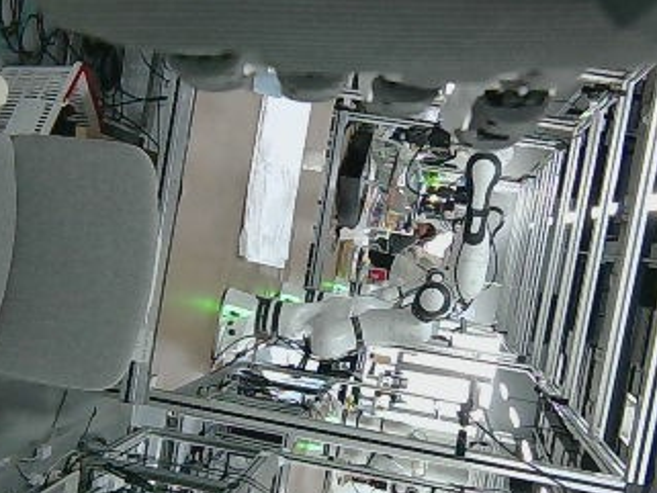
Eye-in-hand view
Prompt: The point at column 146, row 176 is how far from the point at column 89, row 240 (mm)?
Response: approx. 111 mm

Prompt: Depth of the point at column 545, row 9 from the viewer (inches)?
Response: approx. 4.1 in

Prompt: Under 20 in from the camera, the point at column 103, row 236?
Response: no

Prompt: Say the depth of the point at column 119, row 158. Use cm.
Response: approx. 121.7 cm

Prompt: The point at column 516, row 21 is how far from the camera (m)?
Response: approx. 0.106 m

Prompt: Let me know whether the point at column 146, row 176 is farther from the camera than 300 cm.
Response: no

